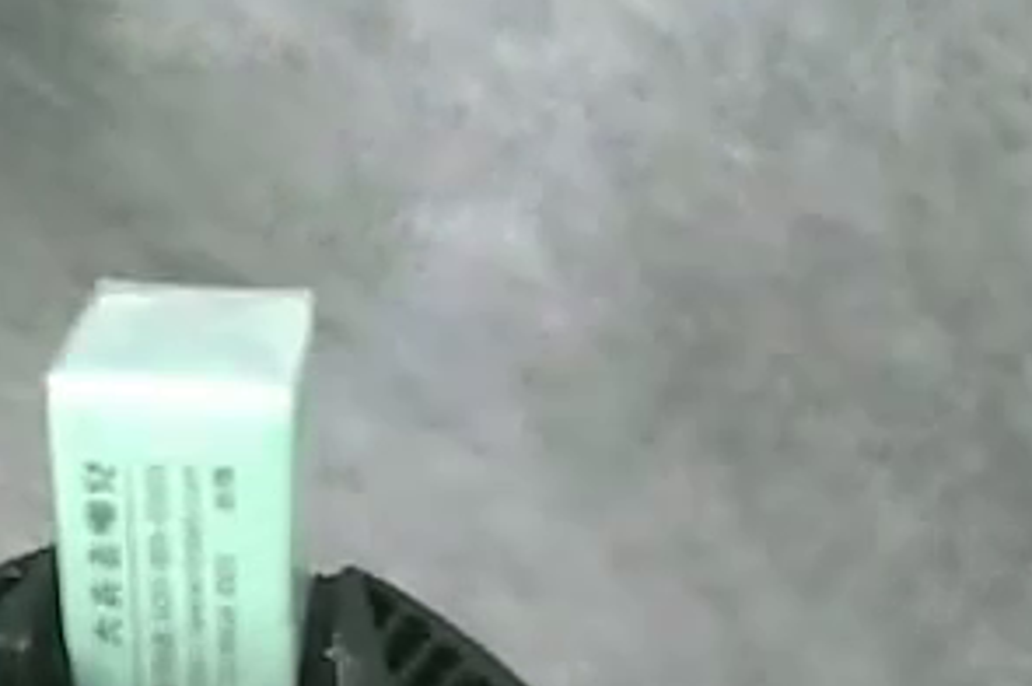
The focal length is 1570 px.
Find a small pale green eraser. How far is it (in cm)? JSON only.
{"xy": [183, 439], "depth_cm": 10.4}
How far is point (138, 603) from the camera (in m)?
0.11
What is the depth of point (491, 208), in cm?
28.3
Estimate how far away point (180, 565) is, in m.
0.11
